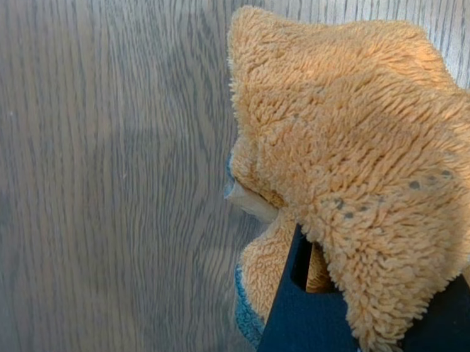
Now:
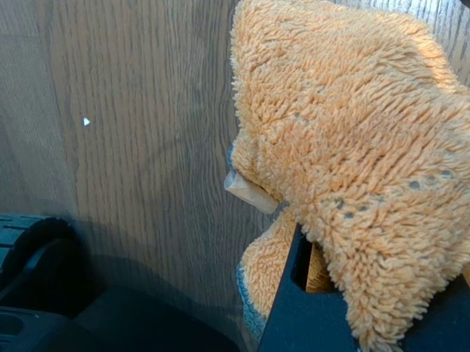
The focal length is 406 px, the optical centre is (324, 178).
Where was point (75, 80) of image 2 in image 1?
[39, 321]
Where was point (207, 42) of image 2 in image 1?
[173, 284]
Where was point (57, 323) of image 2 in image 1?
out of view
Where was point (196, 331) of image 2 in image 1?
out of view
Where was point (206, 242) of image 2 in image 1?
out of view
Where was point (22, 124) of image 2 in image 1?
out of view
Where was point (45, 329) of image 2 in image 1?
out of view
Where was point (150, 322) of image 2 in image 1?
out of view
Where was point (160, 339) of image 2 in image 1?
out of view
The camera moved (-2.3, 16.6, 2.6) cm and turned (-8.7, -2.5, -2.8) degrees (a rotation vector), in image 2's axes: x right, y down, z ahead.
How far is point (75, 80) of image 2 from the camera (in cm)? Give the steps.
In image 1: (39, 321)
Lens distortion: small
With the camera's turn undone = (39, 321) rotated by (8.7, 2.5, 2.8) degrees = (70, 239)
Shift in y = 239 - 80 = 159 px
Pixels from centre = 239 - 178 = 61 px
Depth = (focal length * move down - pixels from centre * move ahead) / shift = (406 * 16.6 - 61 * 2.6) / 159 = (6739.6 - 158.6) / 159 = 6581 / 159 = 41.4 cm
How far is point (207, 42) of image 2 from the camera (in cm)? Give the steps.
In image 1: (173, 284)
Lens distortion: small
With the camera's turn undone = (173, 284) rotated by (8.7, 2.5, 2.8) degrees = (193, 212)
Shift in y = 212 - 42 = 170 px
Pixels from centre = 212 - 178 = 34 px
Depth = (focal length * move down - pixels from centre * move ahead) / shift = (406 * 16.6 - 34 * 2.6) / 170 = (6739.6 - 88.4) / 170 = 6651.2 / 170 = 39.1 cm
